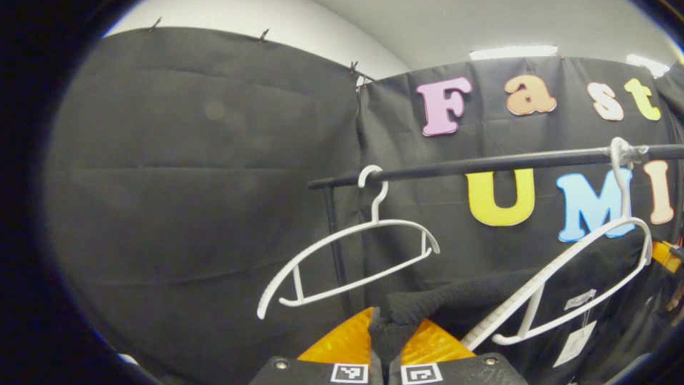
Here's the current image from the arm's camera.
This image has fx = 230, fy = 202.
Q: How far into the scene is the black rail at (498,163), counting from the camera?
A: approximately 20.5 centimetres
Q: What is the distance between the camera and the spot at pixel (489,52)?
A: approximately 222.4 centimetres
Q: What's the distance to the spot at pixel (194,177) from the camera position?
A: approximately 63.3 centimetres
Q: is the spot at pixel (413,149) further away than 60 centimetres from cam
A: yes
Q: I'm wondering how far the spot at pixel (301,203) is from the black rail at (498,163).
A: approximately 81.0 centimetres
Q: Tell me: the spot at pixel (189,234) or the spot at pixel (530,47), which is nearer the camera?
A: the spot at pixel (189,234)
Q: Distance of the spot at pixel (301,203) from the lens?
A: approximately 93.5 centimetres
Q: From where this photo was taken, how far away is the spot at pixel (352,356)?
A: approximately 7.4 centimetres
